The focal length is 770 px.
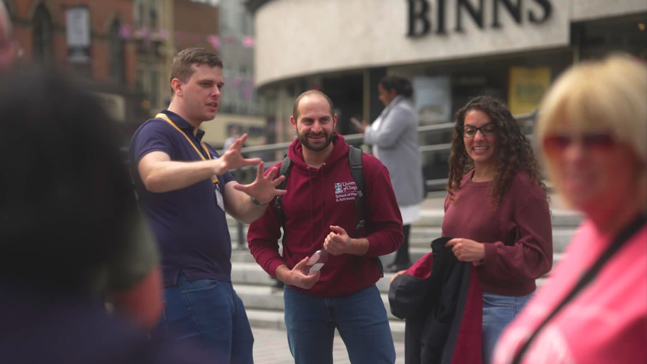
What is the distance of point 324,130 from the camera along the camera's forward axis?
3.81 metres

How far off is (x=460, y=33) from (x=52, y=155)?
13631mm

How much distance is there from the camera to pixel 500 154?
3.56m

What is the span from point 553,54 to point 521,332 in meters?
12.8

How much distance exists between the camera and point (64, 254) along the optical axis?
1.05m

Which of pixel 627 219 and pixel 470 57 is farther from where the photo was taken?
pixel 470 57

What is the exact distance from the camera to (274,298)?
7.75 metres

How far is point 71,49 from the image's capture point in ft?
115

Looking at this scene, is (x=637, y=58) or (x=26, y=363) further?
(x=637, y=58)

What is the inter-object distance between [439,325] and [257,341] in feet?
12.5

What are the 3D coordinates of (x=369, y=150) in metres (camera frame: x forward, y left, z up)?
(11.74, -0.71, 0.48)

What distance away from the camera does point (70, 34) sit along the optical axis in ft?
115

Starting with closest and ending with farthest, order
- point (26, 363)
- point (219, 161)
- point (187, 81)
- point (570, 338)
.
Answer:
point (26, 363), point (570, 338), point (219, 161), point (187, 81)

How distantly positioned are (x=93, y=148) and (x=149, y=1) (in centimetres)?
4230

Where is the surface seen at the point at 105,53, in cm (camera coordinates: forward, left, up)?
(3678, 1041, 615)

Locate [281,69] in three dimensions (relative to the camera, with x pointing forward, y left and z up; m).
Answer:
(17.91, 0.97, 2.62)

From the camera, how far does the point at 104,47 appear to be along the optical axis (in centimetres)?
3669

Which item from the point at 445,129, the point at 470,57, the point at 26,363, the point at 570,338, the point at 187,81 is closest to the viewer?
the point at 26,363

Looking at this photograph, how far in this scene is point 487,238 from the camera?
3449mm

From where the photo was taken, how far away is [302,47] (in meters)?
17.0

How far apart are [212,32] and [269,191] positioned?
47.6 m

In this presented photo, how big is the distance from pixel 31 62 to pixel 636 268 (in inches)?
39.2

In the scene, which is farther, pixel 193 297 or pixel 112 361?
pixel 193 297
